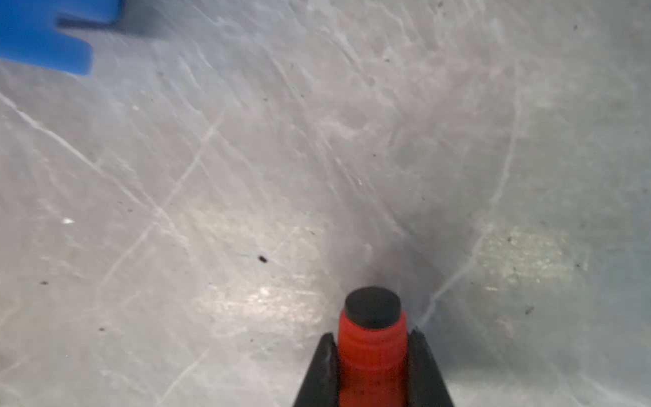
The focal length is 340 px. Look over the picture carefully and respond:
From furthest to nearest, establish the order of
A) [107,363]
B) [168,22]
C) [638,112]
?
1. [107,363]
2. [168,22]
3. [638,112]

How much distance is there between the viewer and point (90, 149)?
12.4 centimetres

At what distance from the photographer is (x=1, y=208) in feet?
0.444

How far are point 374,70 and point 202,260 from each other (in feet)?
0.267

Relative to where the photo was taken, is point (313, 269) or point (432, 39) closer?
point (432, 39)

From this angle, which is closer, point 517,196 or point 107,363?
point 517,196

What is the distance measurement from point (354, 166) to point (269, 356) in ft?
0.220

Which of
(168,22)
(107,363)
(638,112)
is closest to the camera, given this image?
(638,112)

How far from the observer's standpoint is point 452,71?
9.4 cm

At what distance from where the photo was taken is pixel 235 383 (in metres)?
0.129

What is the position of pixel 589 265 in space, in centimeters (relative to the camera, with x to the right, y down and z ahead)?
(8.2, 1.8, 9.6)

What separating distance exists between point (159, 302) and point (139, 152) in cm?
4.8

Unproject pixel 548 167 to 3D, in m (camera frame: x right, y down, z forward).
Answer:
(0.069, -0.010, 0.093)

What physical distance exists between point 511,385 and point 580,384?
0.072 ft

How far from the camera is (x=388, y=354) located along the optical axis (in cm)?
8.3

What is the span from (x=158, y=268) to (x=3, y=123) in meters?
0.070

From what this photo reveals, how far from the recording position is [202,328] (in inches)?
5.01

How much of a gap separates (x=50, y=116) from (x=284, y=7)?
8.7 centimetres

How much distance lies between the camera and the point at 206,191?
0.117 meters

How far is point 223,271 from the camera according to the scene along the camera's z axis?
12.1 centimetres

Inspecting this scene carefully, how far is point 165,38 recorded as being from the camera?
11.0cm

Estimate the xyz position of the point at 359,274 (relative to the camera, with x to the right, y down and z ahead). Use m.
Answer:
(0.012, 0.021, 0.112)
